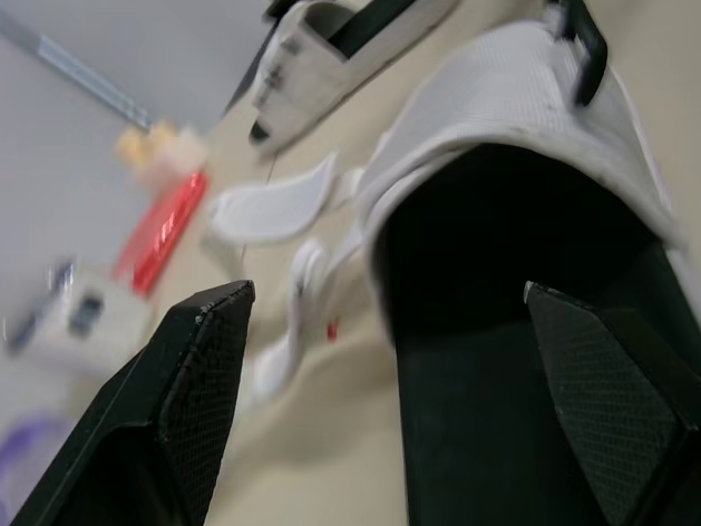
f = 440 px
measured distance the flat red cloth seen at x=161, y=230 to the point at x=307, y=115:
0.256 m
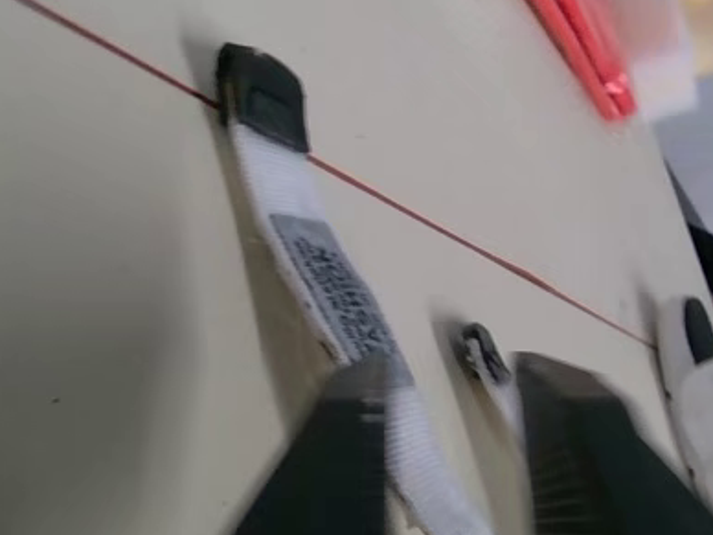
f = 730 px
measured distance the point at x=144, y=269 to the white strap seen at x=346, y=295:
0.040 m
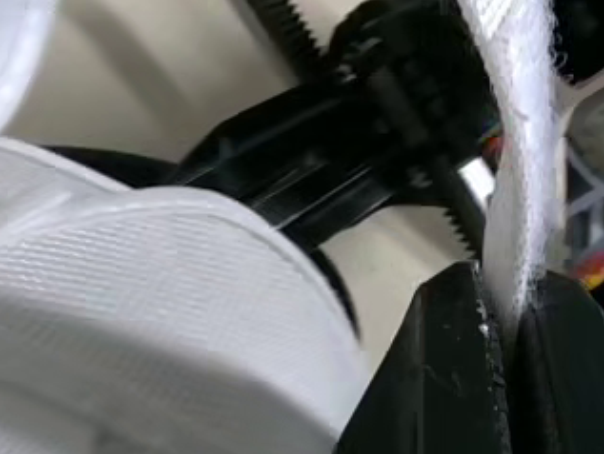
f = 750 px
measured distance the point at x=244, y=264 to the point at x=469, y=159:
0.073 m
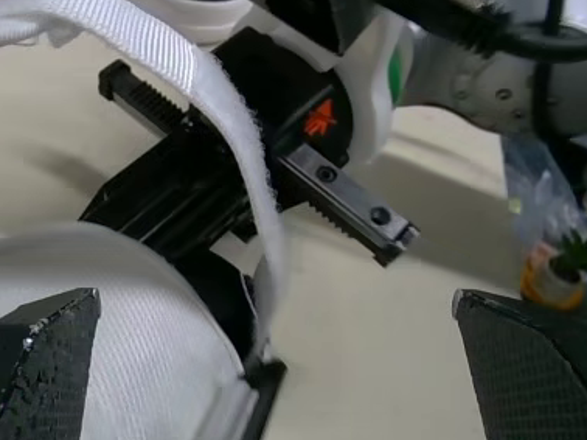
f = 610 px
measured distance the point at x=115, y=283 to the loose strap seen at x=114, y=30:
0.055 m
